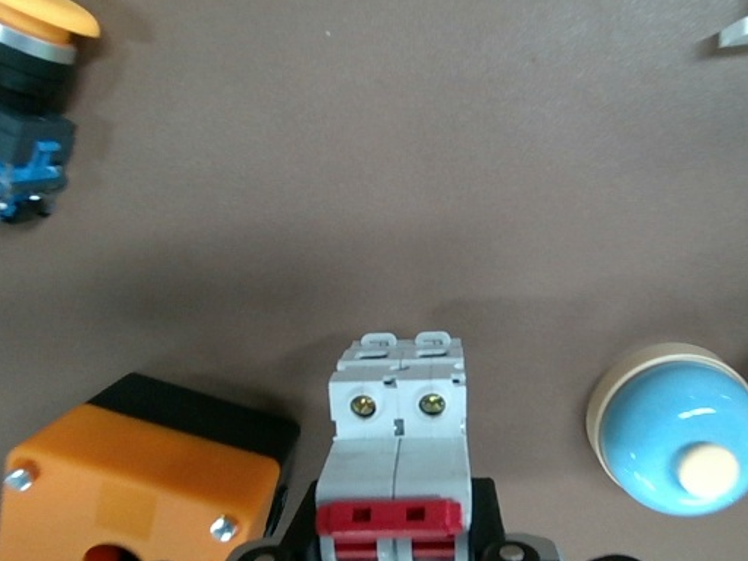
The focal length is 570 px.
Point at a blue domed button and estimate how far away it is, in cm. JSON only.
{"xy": [677, 425], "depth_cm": 19.1}
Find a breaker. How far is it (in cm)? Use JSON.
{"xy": [395, 482], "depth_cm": 13.4}
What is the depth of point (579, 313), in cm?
22.0
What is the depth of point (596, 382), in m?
0.227
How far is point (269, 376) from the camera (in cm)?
23.1
